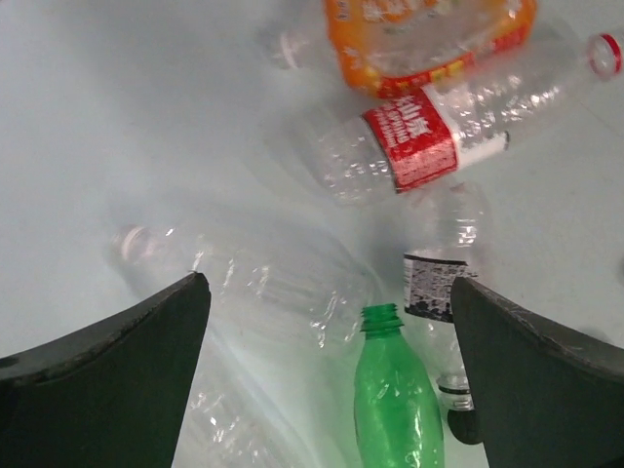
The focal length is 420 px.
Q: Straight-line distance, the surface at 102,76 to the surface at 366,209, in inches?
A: 11.3 in
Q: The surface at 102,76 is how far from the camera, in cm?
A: 41.0 cm
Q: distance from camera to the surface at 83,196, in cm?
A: 40.1 cm
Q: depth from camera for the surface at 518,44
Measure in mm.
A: 289 mm
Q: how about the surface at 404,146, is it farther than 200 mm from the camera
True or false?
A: True
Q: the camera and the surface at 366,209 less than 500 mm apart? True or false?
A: True
